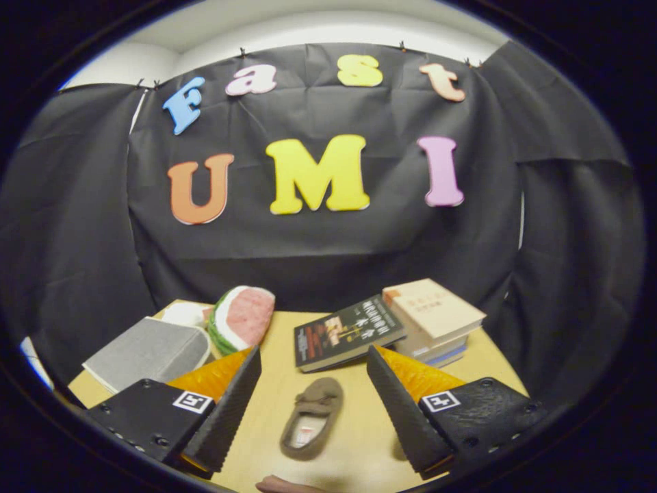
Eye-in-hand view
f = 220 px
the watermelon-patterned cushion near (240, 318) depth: 20in.
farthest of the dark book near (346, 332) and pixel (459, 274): Pixel (459, 274).
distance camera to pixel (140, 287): 31in.
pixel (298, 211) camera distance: 30in.
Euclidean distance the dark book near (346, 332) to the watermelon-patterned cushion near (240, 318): 11in.
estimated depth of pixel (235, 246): 31in.
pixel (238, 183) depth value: 29in.
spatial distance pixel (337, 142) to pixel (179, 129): 29in.
